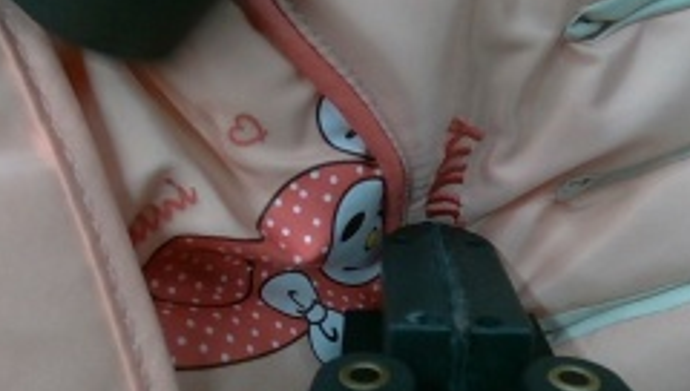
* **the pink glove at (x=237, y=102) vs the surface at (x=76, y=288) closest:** The surface at (x=76, y=288).
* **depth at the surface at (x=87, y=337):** 3.0 in.
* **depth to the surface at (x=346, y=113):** 3.4 in.
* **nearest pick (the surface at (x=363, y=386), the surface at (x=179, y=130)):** The surface at (x=363, y=386).
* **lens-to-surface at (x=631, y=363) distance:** 3.9 in.
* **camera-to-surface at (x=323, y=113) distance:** 3.4 in.
